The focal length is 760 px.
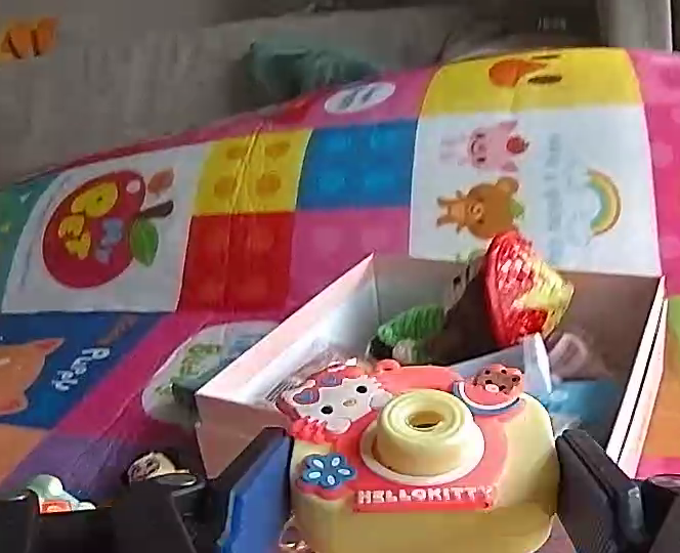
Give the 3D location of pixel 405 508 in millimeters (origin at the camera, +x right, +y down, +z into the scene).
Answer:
(10, 36, 115)

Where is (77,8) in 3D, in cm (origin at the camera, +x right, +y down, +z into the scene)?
(-62.2, -61.3, 162.7)

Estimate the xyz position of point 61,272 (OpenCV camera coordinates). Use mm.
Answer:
(-266, -3, 696)

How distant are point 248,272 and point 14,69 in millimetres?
1164

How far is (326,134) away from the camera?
694 millimetres

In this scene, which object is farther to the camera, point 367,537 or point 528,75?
point 528,75

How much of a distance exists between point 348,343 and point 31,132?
1.268 metres

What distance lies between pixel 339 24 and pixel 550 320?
1.006 m

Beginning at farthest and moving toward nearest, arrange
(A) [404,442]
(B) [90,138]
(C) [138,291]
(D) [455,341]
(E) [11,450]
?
(B) [90,138]
(C) [138,291]
(E) [11,450]
(D) [455,341]
(A) [404,442]

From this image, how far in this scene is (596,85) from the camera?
64.5 cm

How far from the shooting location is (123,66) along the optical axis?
142.2 cm

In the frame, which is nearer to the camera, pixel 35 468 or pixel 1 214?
pixel 35 468

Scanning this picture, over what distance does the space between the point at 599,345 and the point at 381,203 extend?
0.245 metres

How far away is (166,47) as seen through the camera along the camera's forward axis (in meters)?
1.390

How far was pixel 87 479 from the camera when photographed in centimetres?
41.8

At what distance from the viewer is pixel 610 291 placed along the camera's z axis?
1.446 ft

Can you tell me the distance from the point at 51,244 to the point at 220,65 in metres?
0.736

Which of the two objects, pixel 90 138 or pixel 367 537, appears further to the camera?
pixel 90 138

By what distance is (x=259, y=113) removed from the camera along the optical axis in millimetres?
776

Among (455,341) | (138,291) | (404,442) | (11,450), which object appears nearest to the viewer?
(404,442)

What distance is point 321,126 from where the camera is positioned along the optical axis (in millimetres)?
703

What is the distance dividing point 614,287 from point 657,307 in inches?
2.07

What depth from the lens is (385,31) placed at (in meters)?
1.263
